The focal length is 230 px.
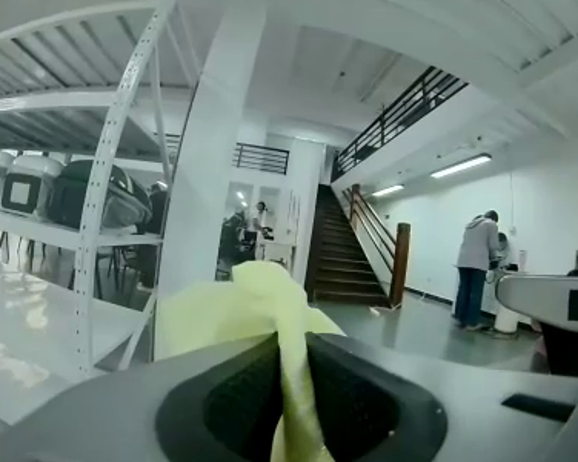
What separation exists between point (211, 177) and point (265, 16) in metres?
1.221

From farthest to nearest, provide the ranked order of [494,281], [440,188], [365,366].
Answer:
1. [440,188]
2. [494,281]
3. [365,366]

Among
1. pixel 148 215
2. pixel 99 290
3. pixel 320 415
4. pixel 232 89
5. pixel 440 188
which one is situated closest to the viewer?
pixel 320 415

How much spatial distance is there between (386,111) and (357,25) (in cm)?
365.8

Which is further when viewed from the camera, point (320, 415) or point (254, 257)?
point (254, 257)

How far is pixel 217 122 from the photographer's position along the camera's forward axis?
41.17 inches

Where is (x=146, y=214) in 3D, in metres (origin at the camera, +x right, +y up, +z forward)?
(-0.613, 0.067, 0.908)

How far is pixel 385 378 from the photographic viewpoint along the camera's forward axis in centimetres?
6.7

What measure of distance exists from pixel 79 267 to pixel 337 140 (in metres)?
7.071

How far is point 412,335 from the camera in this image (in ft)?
7.420

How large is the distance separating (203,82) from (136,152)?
52.6 centimetres

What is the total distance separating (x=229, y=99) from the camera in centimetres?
106.3

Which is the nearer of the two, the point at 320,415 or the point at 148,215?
the point at 320,415

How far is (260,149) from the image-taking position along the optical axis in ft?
20.740

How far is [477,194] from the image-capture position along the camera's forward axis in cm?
302.1

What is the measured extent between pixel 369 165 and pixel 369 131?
4.519 feet

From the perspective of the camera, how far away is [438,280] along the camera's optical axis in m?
3.513

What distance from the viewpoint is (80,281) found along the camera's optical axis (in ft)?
1.699

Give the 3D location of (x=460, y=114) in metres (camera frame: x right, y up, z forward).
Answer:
(2.066, 1.380, 2.207)

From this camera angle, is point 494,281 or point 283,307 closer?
point 283,307

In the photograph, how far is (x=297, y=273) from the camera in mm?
3301

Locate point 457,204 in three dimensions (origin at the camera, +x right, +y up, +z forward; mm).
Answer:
(2827, 409, 3375)

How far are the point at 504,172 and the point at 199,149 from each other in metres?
3.901
